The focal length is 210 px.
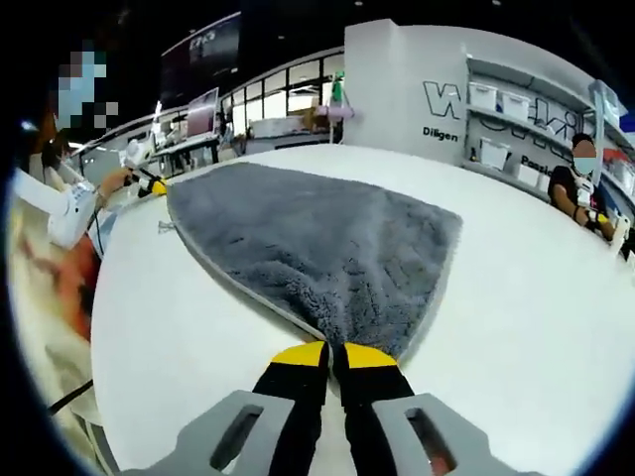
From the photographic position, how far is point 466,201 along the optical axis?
0.38 m

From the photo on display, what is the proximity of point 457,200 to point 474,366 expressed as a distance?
0.37 meters

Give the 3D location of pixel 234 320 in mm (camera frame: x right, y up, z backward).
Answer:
(-72, -55, -141)

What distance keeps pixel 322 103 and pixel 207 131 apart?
3.52 meters

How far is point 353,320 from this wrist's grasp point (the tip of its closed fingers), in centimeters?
1.0

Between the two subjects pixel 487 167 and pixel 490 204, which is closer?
pixel 490 204

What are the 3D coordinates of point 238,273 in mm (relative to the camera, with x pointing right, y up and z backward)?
(-83, -23, -179)

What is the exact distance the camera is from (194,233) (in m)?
0.24

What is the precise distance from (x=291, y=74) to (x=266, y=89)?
1008mm

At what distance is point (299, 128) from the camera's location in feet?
8.46

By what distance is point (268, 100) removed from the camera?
4222mm

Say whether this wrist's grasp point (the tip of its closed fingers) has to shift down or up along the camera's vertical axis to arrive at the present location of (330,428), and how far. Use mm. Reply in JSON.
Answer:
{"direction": "down", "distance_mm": 37}

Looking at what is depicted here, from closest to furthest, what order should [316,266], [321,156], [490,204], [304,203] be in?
[316,266] < [304,203] < [490,204] < [321,156]

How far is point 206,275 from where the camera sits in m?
0.18

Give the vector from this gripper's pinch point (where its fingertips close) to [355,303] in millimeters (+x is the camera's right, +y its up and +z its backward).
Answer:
(7, 16, -16)

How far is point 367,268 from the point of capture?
173 mm

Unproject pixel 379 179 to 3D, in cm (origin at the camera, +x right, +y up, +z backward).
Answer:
(11.8, 16.1, -46.8)

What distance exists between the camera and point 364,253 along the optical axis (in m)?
0.19

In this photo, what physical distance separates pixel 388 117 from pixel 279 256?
2.84 m

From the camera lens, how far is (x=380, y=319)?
132 millimetres

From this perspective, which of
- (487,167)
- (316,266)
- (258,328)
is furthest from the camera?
(487,167)

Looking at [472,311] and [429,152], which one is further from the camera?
[429,152]

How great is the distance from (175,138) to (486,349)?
4874 millimetres

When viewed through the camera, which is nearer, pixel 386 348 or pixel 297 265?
pixel 386 348

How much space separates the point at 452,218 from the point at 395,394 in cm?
28.7

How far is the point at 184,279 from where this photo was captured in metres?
0.17

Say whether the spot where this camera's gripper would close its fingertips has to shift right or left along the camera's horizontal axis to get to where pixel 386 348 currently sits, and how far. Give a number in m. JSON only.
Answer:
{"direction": "right", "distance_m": 0.023}
